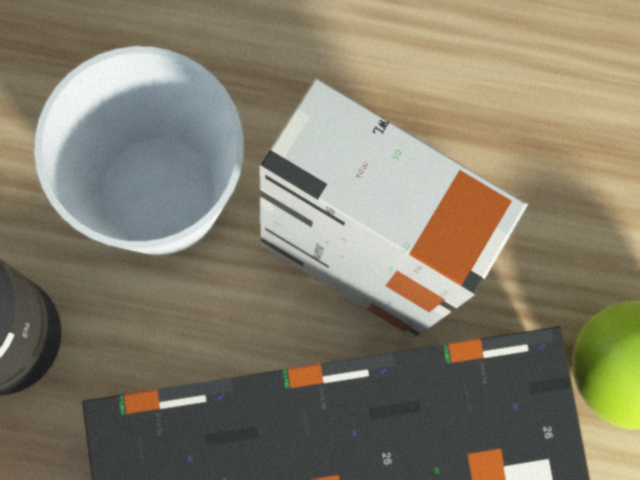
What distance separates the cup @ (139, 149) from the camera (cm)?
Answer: 60.9 cm
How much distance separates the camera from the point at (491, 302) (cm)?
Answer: 60.8 cm
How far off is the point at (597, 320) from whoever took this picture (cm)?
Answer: 57.1 cm
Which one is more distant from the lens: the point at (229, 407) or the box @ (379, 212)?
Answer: the point at (229, 407)
